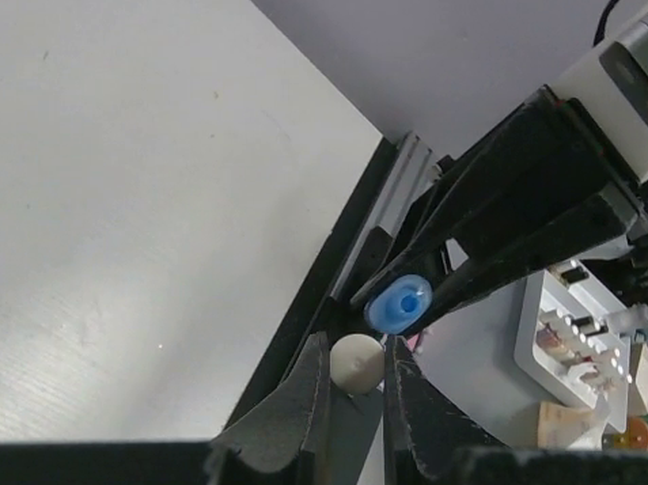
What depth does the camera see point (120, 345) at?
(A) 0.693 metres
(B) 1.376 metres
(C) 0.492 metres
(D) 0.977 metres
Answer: (C)
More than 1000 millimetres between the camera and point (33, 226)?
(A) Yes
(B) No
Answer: (B)
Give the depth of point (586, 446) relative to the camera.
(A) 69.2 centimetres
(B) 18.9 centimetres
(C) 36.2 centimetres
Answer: (A)
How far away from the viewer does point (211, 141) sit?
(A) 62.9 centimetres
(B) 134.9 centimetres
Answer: (A)
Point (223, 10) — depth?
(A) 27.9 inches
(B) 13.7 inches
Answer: (A)
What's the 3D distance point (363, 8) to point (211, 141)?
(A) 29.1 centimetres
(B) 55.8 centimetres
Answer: (A)
